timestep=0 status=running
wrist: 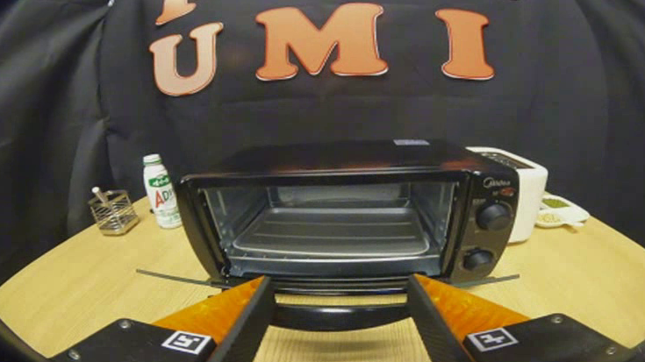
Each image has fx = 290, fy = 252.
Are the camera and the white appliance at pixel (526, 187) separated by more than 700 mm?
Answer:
No
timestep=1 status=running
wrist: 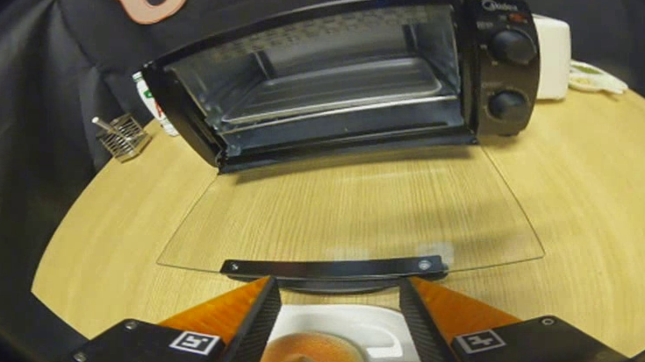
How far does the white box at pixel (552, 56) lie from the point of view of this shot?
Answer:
About 237 mm
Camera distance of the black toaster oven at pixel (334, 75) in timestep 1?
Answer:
About 352 mm
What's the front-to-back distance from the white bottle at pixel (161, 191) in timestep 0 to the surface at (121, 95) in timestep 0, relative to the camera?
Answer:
About 217 mm
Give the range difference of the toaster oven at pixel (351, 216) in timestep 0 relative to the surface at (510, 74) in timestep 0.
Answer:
About -215 mm
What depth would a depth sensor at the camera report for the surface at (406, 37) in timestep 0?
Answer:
About 653 mm
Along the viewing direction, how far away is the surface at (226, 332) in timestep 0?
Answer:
About 89 mm
